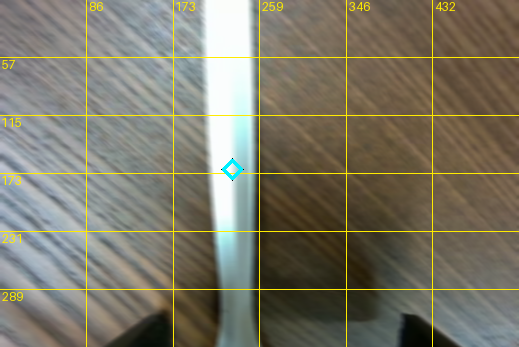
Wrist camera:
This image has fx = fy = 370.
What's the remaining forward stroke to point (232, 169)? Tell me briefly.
About 1.5 centimetres, forward only.

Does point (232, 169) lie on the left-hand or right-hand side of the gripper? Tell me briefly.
Left!

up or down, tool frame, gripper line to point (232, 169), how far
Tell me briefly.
A correction of 4.0 centimetres up.

